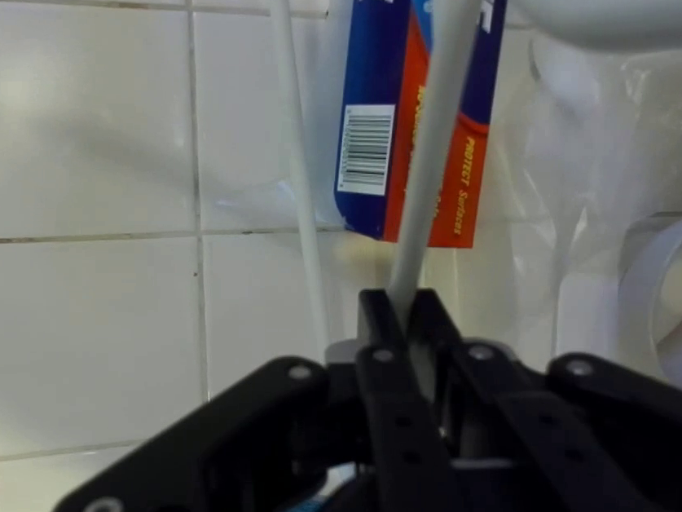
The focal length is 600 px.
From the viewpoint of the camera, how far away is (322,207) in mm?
328

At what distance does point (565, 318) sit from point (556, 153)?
105 millimetres

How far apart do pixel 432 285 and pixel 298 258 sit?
8.4 cm

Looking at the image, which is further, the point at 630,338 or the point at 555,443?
the point at 630,338

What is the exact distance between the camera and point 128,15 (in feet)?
0.921

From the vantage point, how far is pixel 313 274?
0.329m

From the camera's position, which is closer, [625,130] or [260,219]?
[260,219]

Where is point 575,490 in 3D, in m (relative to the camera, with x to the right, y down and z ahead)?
(0.031, 0.031, 0.083)

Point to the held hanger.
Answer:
(429, 156)

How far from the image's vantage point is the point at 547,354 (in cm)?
39.3

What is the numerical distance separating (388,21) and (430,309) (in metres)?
0.167

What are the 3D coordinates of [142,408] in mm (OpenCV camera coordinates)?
(-107, 82, 314)

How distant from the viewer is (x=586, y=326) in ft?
1.311

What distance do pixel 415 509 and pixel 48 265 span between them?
26.2 cm

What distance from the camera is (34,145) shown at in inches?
10.85

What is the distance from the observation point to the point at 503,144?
355 mm

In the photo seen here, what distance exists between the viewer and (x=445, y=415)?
136mm

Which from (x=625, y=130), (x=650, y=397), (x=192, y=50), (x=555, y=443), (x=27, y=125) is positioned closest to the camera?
(x=555, y=443)
